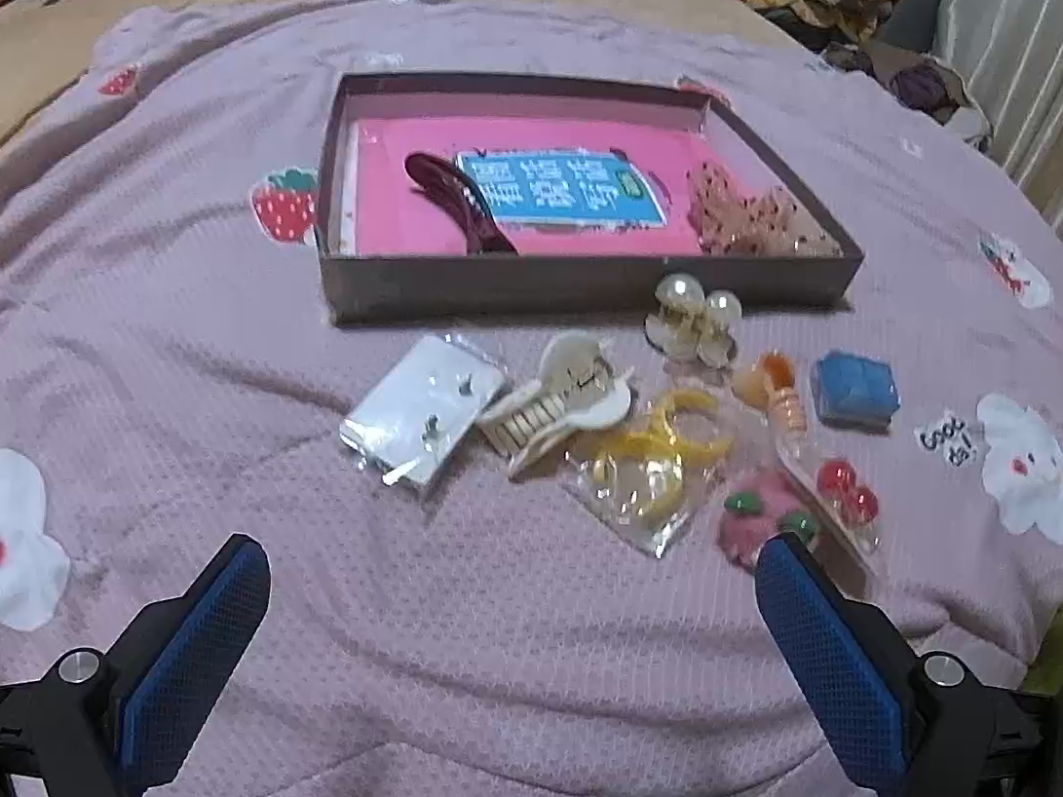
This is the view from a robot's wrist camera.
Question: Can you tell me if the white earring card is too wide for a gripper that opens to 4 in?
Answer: no

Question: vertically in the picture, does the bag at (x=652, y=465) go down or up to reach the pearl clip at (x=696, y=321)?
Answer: up

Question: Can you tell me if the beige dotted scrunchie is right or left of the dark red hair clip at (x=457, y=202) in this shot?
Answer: right

